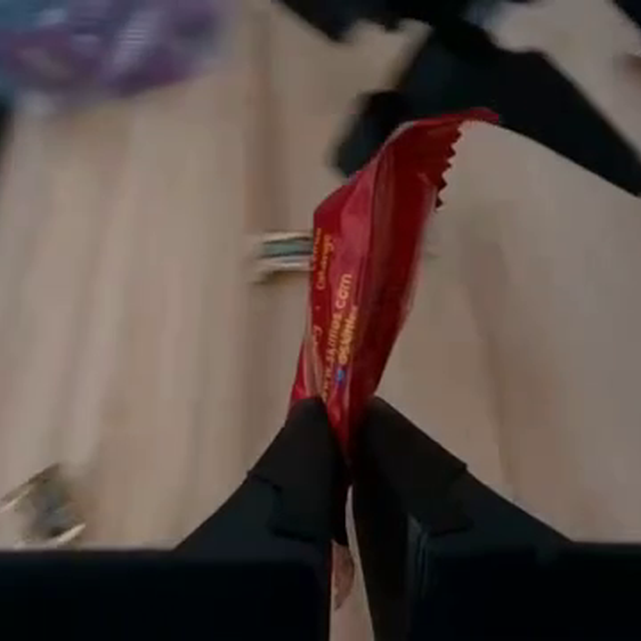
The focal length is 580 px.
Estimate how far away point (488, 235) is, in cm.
34.2
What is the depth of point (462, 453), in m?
0.289
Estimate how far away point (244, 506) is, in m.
0.066
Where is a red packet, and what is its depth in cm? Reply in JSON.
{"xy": [371, 216], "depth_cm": 9.1}
